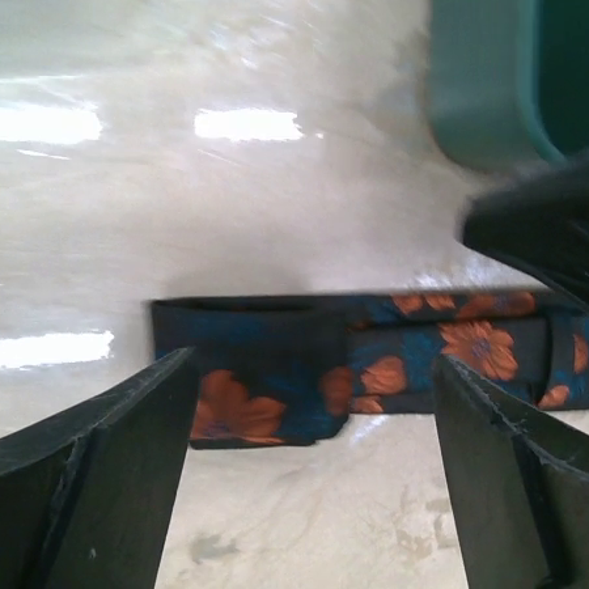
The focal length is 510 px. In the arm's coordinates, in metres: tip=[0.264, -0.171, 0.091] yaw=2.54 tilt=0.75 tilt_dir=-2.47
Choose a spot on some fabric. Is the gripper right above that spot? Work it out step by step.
Fabric: pixel (291, 365)
Going straight down, the gripper lands at: (291, 334)
Gap right in the picture ~ -0.001 m
Gap up in the picture ~ -0.011 m
Picture right, in the arm's axes = (cos(yaw), sin(yaw)) = (cos(2.54), sin(2.54)) = (-0.824, 0.566)
Picture up, in the arm's axes = (-sin(yaw), cos(yaw)) = (-0.566, -0.824)
Move = gap right * picture right + gap up * picture up = -0.001 * (-0.824, 0.566) + (-0.011) * (-0.566, -0.824) = (0.007, 0.008) m
New position = tip + move = (0.264, -0.171) + (0.007, 0.008) = (0.271, -0.163) m
Distance to move = sqrt(0.007**2 + 0.008**2) = 0.011 m
Lined up (within 0.02 m)? 0.011 < 0.02, so yes
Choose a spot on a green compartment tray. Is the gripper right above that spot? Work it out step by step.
Green compartment tray: pixel (533, 66)
Going straight down, the gripper lands at: (291, 334)
Gap right in the picture ~ 0.065 m
Gap up in the picture ~ 0.086 m
Picture right, in the arm's axes = (cos(yaw), sin(yaw)) = (cos(2.54), sin(2.54)) = (-0.824, 0.566)
Picture up, in the arm's axes = (-sin(yaw), cos(yaw)) = (-0.566, -0.824)
Move = gap right * picture right + gap up * picture up = 0.065 * (-0.824, 0.566) + 0.086 * (-0.566, -0.824) = (-0.102, -0.034) m
New position = tip + move = (0.264, -0.171) + (-0.102, -0.034) = (0.162, -0.205) m
Distance to move = sqrt((-0.102)**2 + (-0.034)**2) = 0.108 m
Lined up (within 0.02 m)? 0.108 >= 0.02, so no
